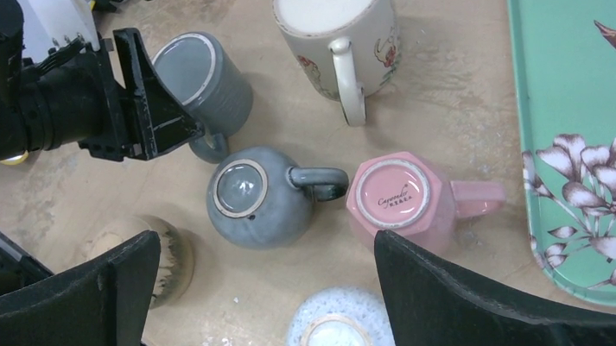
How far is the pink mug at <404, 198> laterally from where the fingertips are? right: 89 mm
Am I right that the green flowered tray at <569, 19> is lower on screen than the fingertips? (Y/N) N
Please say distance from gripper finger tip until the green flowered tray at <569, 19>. 361 mm
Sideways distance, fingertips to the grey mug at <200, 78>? left: 69 mm
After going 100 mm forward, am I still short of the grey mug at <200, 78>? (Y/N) Y
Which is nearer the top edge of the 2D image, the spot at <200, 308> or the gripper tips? the gripper tips
